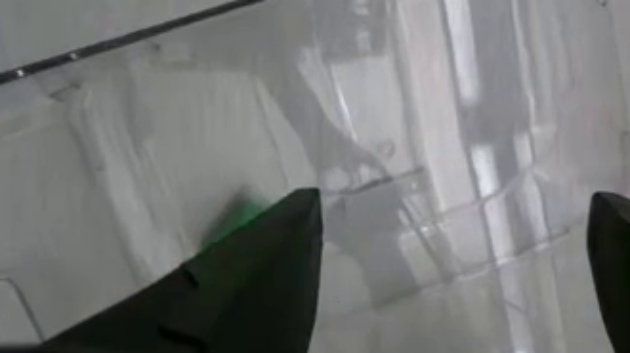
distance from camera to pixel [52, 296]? 0.280 meters
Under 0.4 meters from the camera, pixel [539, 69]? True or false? true
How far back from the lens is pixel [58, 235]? 0.271 meters
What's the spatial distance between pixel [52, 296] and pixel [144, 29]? 0.119 meters
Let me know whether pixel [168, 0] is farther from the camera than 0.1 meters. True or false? true
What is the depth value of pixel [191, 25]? 0.246 meters
